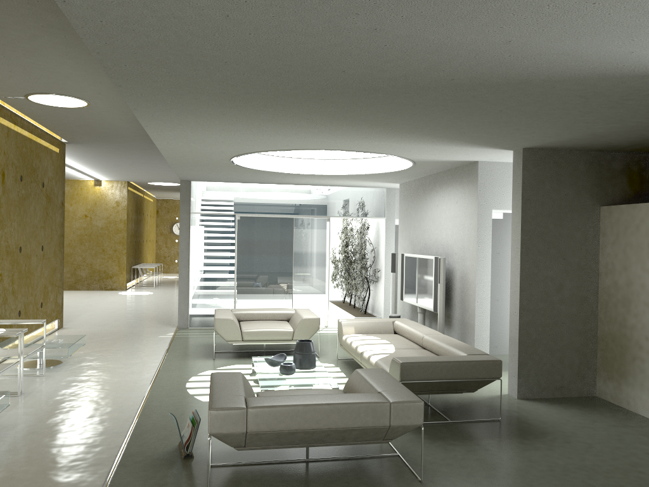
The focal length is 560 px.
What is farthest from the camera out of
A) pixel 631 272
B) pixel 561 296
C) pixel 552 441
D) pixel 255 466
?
pixel 561 296

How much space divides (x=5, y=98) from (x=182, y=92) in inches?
160

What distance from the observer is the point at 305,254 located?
1065cm

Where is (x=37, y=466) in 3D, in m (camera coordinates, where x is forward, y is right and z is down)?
(4.08, -2.08, 1.62)

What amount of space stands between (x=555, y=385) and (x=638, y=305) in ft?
4.05

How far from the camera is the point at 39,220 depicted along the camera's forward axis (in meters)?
8.72

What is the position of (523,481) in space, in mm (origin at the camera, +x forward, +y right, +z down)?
(3973, 1409, 1682)

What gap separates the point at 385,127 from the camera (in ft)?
16.7

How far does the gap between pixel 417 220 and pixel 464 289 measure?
209cm

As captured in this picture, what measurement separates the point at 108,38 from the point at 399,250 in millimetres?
7690

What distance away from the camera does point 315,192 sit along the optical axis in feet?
35.1

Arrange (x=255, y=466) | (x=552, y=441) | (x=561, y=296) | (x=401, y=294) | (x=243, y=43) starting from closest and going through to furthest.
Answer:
(x=243, y=43) < (x=255, y=466) < (x=552, y=441) < (x=561, y=296) < (x=401, y=294)

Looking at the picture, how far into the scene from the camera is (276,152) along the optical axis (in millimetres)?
8491

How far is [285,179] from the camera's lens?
31.9ft

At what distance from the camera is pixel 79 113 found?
7503 millimetres

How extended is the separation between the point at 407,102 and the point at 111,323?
27.5 ft

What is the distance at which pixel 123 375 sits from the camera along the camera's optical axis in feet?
22.2

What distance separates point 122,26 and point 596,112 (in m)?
3.47

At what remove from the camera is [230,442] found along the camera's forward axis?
375 centimetres

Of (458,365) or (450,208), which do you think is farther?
(450,208)

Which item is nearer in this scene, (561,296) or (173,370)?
(561,296)

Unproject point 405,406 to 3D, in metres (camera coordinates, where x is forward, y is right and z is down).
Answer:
(3.88, 0.56, 1.13)

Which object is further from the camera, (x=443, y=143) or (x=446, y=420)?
(x=443, y=143)
